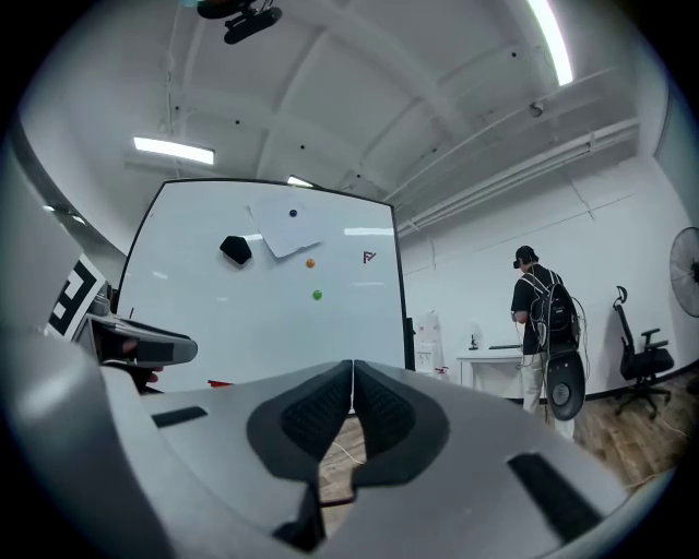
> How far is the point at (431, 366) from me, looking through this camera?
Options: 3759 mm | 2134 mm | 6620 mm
2134 mm
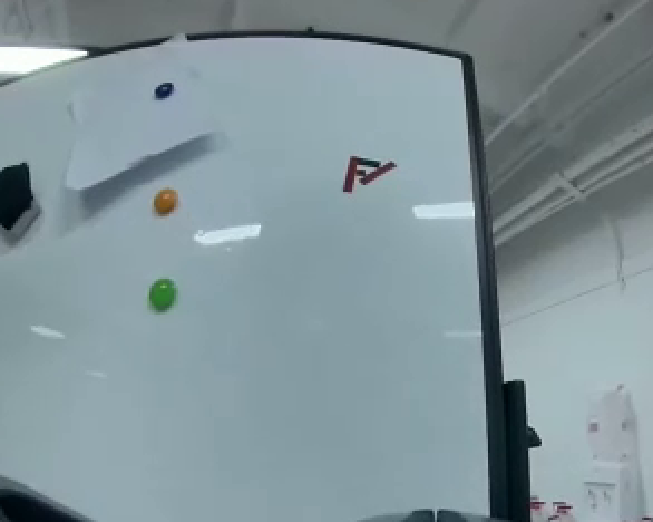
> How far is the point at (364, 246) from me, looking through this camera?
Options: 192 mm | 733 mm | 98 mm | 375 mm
375 mm
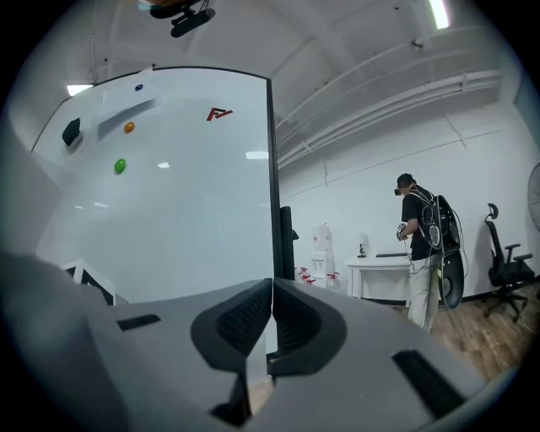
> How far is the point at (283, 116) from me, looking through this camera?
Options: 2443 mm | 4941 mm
2443 mm
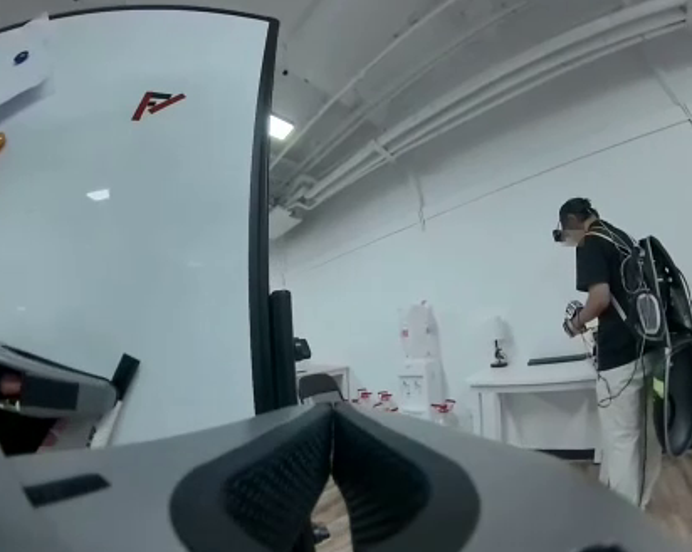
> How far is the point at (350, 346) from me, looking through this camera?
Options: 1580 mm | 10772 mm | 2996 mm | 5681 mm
2996 mm
